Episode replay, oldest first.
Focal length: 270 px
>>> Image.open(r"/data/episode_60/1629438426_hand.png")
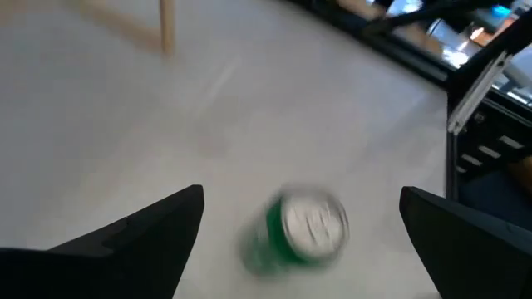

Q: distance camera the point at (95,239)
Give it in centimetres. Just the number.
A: 6.2
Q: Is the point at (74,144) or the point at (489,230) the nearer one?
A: point at (489,230)
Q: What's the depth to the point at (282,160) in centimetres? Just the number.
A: 36.0
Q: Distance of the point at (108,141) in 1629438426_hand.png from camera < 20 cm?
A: no
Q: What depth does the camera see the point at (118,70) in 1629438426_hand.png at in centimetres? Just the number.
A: 34.8
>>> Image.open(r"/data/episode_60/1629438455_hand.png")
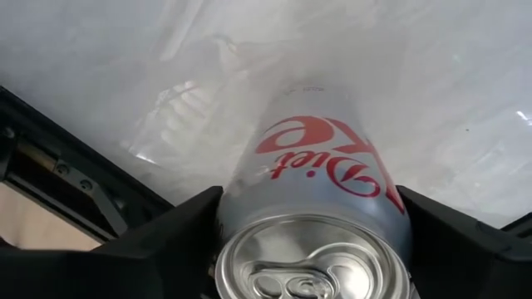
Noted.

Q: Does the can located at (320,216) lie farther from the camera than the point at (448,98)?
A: no
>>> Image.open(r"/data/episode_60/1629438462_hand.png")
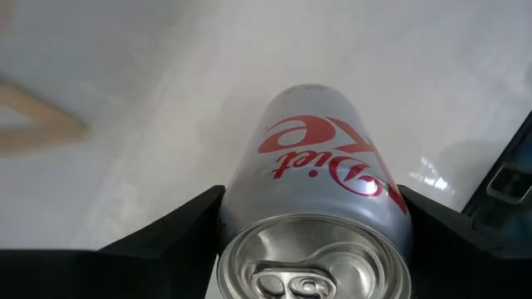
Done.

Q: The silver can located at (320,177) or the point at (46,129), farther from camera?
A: point at (46,129)
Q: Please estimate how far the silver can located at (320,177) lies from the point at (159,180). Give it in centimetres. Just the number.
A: 27.5
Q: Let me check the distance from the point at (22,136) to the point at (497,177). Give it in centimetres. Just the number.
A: 57.2
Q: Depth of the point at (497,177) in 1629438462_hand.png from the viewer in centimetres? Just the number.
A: 35.5
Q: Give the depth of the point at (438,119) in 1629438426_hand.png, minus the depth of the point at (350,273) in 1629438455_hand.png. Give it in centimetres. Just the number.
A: 43.4
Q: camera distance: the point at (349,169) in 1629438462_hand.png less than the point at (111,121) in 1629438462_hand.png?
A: yes
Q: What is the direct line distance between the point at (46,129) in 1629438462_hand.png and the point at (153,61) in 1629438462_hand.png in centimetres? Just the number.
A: 13.4
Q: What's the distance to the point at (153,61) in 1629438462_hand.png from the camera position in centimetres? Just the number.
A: 28.7
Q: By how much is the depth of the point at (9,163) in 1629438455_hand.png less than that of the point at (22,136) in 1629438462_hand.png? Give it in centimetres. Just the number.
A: 6.8
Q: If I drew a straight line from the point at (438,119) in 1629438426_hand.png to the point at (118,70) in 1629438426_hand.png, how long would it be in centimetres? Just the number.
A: 54.6
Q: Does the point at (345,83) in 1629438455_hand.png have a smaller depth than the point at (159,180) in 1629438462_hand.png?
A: yes
